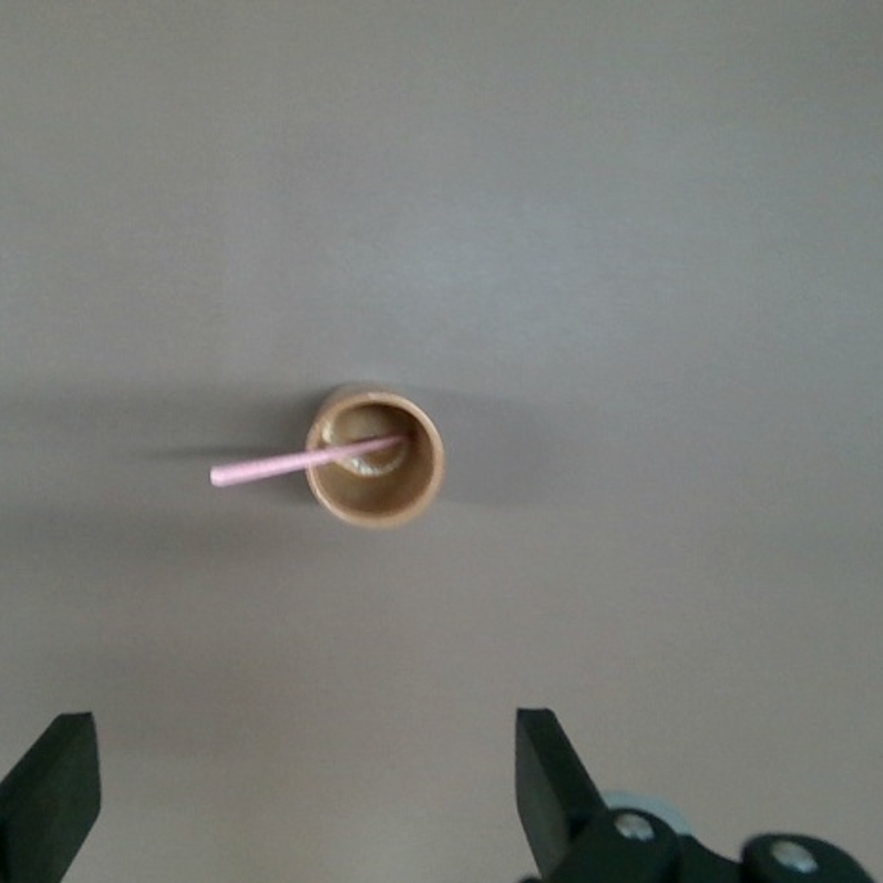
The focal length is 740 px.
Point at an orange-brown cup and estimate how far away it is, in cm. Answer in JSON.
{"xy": [385, 487], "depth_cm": 51.0}
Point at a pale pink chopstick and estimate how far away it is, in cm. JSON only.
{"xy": [226, 474], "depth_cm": 42.4}
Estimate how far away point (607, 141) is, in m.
0.517
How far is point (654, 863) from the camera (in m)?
0.096
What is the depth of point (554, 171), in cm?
52.0
